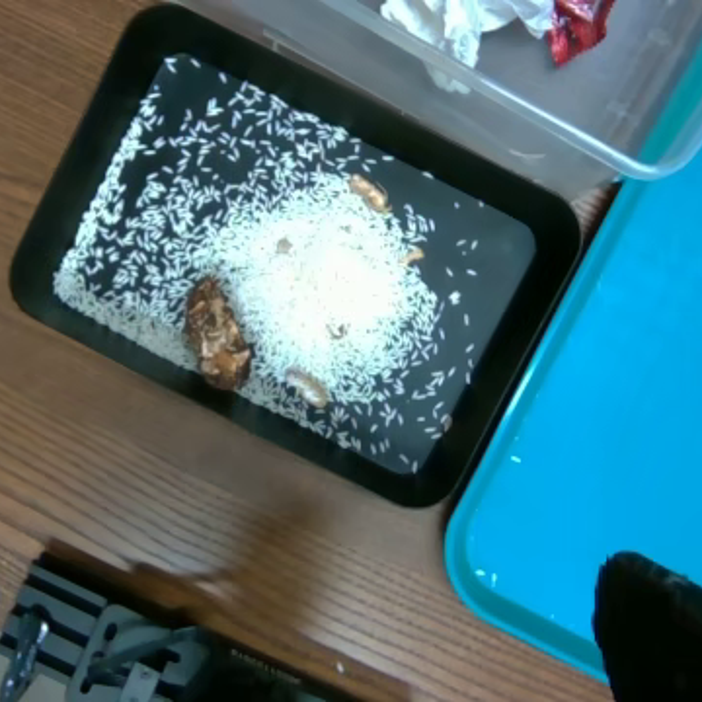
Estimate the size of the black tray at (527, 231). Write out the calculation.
Physical size ≈ 28.4 cm
Edges: (69, 144), (521, 370)
Apparent size = √((521 - 69)² + (370 - 144)²) = 505 px
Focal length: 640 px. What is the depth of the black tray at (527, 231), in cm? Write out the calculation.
Depth = focal length · physical size / apparent size = 640 · 28.4 / 505 = 36.0 cm
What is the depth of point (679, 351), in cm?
36.9
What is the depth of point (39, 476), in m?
0.386
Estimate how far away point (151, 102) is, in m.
0.374
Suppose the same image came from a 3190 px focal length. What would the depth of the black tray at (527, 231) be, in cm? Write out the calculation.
Depth = focal length · physical size / apparent size = 3190 · 28.4 / 505 = 179.4 cm
